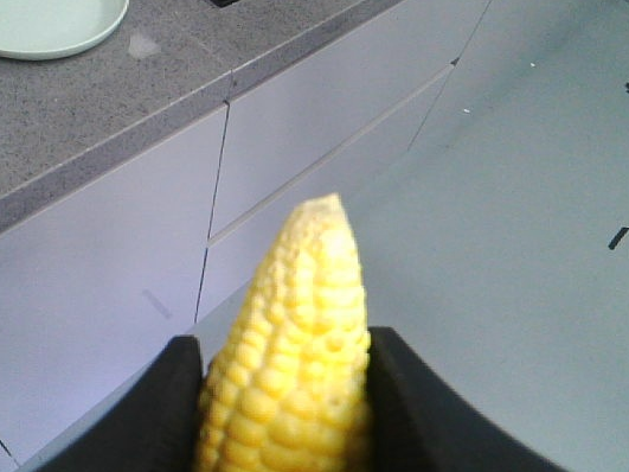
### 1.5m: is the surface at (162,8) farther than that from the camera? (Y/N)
N

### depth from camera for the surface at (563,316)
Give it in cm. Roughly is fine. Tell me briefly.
The distance from the camera to the surface at (563,316) is 167cm.

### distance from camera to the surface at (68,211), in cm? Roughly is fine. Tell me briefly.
The distance from the camera to the surface at (68,211) is 60cm.

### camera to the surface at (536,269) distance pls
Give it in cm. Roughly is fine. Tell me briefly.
Along the camera's viewing axis, the surface at (536,269) is 174cm out.

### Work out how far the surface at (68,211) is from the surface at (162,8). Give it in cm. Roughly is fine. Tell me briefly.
Measured in 3D, the distance from the surface at (68,211) to the surface at (162,8) is 27cm.

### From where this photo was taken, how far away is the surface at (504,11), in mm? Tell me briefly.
The distance from the camera to the surface at (504,11) is 1417mm.

